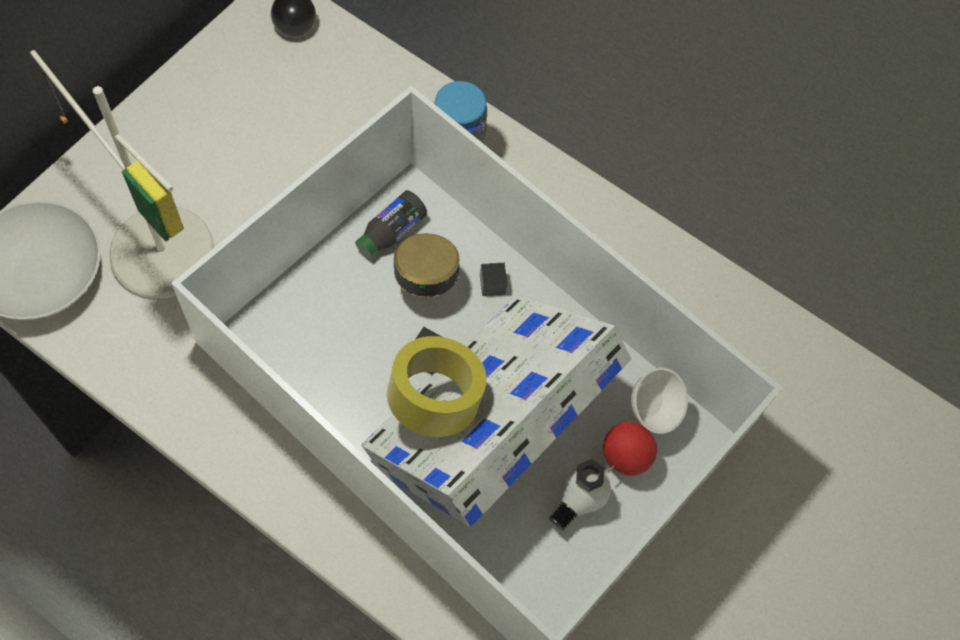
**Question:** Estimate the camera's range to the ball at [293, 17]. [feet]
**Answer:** 5.4 ft.

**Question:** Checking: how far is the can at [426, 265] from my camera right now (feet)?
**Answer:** 4.8 ft.

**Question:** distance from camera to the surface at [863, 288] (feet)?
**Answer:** 8.3 ft.

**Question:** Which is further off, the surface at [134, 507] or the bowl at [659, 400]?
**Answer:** The surface at [134, 507].

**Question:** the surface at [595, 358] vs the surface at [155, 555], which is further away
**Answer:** The surface at [155, 555].

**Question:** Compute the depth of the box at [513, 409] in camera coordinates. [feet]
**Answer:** 4.3 ft.

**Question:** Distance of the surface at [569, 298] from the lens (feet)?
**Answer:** 5.1 ft.

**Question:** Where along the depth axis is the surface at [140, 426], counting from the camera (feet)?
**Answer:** 4.7 ft.

